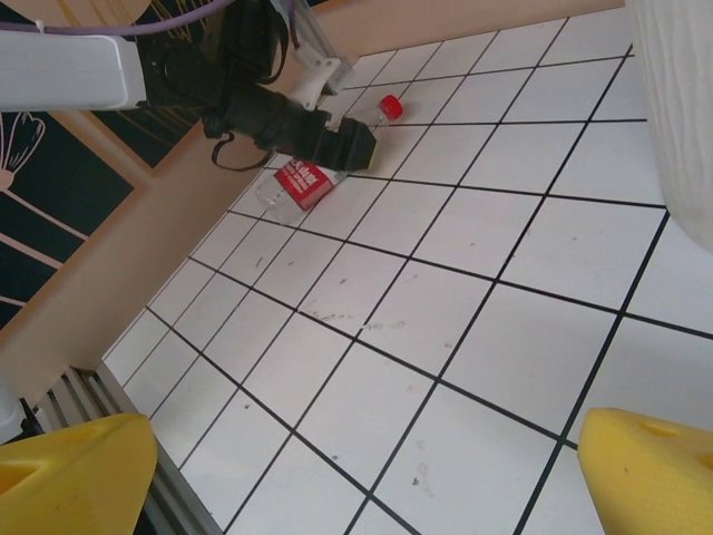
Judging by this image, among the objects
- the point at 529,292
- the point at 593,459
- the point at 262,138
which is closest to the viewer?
the point at 593,459

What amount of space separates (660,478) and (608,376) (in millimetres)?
251

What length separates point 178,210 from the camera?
0.755 meters

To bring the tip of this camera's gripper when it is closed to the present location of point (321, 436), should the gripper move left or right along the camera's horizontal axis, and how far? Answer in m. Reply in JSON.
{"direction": "left", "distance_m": 0.032}

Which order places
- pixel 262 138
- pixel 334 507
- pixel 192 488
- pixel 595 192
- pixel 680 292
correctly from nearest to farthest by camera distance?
pixel 680 292 → pixel 334 507 → pixel 595 192 → pixel 192 488 → pixel 262 138

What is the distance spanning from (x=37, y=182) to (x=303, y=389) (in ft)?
1.674

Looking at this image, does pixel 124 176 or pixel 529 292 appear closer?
pixel 529 292

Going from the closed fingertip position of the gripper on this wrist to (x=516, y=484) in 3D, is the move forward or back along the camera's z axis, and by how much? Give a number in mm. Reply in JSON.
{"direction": "forward", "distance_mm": 185}

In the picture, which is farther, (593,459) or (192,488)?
(192,488)

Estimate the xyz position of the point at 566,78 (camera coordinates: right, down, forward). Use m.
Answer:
(0.236, -0.217, 0.489)

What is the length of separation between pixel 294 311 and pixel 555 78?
39.8cm

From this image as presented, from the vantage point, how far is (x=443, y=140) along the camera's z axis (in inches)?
21.24

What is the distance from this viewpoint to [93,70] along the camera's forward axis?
0.345 meters

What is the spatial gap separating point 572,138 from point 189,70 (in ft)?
1.200

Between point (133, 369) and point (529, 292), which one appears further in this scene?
point (133, 369)

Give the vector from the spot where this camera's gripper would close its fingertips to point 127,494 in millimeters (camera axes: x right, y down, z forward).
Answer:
(-46, 8, -9)

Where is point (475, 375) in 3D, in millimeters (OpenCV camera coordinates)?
(91, 79, 337)

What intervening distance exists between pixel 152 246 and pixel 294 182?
32.2 centimetres

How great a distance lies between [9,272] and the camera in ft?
2.024

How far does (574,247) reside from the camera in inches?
14.07

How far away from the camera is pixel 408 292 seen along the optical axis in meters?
0.422

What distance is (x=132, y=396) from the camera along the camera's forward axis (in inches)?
21.87

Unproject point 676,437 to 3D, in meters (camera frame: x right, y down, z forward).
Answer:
(0.055, 0.028, 0.074)

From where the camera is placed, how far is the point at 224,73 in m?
0.411

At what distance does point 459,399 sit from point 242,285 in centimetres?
34.4

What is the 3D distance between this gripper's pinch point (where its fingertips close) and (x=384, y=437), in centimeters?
26.9

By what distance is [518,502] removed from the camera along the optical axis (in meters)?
0.271
